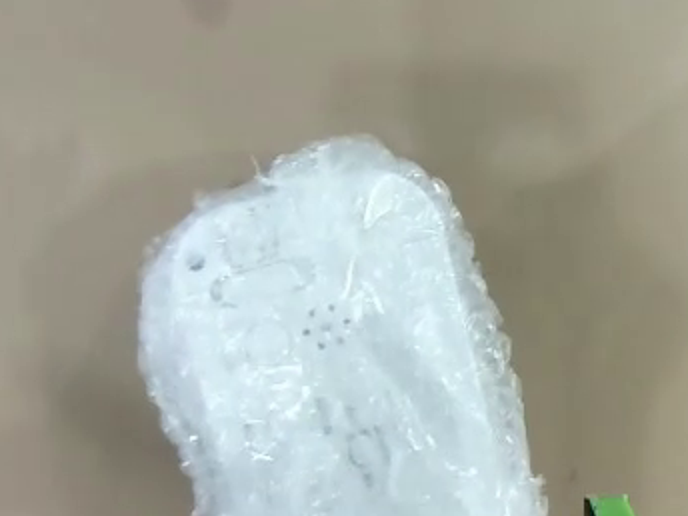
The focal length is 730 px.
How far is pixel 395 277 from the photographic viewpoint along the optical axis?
0.552ft

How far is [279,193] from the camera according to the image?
0.553 ft

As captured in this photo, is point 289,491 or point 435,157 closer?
point 289,491

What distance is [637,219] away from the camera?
0.744 ft

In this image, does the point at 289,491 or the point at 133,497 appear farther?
the point at 133,497

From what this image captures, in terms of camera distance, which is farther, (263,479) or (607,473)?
(607,473)

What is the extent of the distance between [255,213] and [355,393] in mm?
48

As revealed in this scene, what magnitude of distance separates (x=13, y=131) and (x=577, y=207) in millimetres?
185

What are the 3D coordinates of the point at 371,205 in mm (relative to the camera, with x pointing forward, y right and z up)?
(169, 6, 12)

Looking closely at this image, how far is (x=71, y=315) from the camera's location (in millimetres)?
224

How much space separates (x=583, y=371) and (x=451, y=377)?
0.081 m

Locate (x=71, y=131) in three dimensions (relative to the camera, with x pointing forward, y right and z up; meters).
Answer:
(0.221, -0.088, 0.042)

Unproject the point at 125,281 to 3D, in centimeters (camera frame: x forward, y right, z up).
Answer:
(22.4, -6.9, -0.6)

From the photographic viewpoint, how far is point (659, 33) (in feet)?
0.736

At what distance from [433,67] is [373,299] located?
0.303 ft

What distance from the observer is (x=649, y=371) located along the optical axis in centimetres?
22.9

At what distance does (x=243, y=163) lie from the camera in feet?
0.732

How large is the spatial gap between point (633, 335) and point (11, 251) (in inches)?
8.17

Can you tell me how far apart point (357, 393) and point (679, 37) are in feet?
0.546

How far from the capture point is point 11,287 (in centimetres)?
22.3

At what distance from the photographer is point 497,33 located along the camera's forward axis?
223 millimetres
